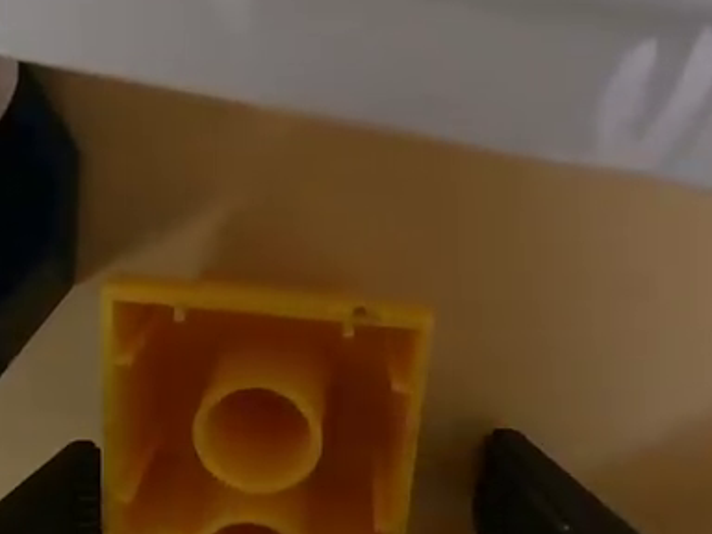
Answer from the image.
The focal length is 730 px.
[INFO] the spot at (x=227, y=477) / the yellow brick located at (x=253, y=483) distance: 0.3cm.
[INFO] depth reading for the spot at (x=258, y=364): 7.7cm.
[INFO] the yellow brick located at (x=253, y=483) z-depth: 7.6cm.
